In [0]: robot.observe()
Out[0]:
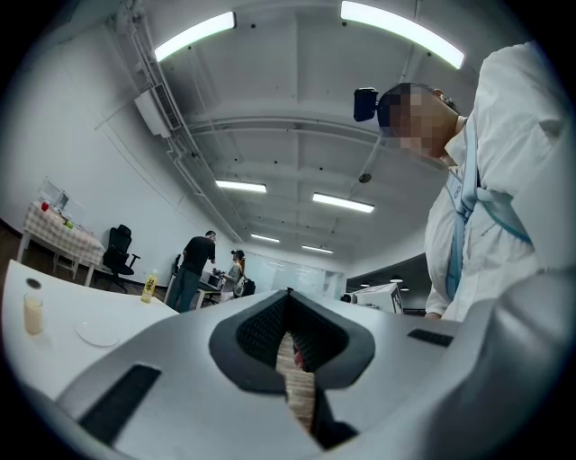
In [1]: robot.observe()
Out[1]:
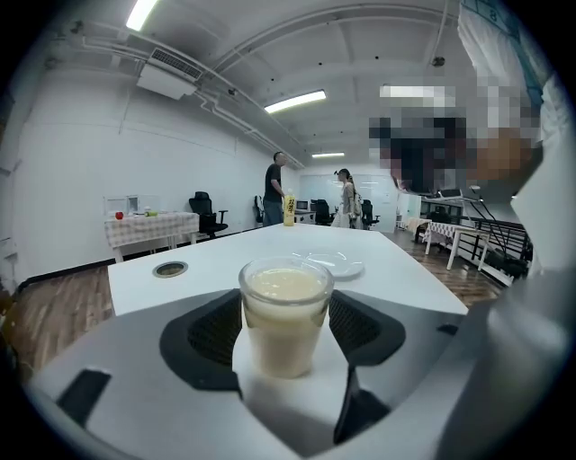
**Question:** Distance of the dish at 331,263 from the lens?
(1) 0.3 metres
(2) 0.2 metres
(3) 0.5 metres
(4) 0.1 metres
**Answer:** (1) 0.3 metres

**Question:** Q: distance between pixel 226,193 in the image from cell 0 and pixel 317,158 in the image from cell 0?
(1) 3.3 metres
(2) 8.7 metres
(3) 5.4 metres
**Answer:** (1) 3.3 metres

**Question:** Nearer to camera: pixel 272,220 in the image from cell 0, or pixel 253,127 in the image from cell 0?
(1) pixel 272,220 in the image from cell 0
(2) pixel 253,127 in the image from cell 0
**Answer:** (2) pixel 253,127 in the image from cell 0

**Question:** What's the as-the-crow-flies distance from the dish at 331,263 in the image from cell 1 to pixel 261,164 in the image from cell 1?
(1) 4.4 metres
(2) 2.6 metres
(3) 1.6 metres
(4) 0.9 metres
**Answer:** (1) 4.4 metres

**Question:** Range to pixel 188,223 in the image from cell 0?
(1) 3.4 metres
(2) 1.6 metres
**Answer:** (1) 3.4 metres

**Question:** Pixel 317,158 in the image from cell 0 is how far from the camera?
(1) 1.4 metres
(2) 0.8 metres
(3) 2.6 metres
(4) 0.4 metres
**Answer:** (3) 2.6 metres

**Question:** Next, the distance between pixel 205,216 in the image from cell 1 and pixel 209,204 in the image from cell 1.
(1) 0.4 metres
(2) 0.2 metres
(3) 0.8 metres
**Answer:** (1) 0.4 metres

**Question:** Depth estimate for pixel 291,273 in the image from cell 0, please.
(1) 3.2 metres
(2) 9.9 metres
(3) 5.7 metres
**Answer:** (3) 5.7 metres

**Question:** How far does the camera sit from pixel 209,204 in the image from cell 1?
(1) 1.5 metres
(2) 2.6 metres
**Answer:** (2) 2.6 metres

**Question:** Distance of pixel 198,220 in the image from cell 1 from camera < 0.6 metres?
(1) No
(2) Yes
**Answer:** (1) No

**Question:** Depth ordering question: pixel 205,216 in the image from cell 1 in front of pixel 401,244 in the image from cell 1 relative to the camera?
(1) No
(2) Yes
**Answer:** (2) Yes

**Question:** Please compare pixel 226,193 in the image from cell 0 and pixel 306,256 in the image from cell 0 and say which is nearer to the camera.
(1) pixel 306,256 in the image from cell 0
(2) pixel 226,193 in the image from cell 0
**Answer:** (2) pixel 226,193 in the image from cell 0

